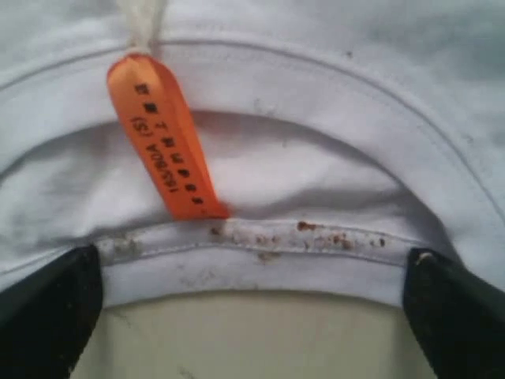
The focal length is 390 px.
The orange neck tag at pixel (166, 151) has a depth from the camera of 93 millimetres.
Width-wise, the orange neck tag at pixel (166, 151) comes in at 14 millimetres.
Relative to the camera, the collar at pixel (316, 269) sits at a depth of 120 millimetres.
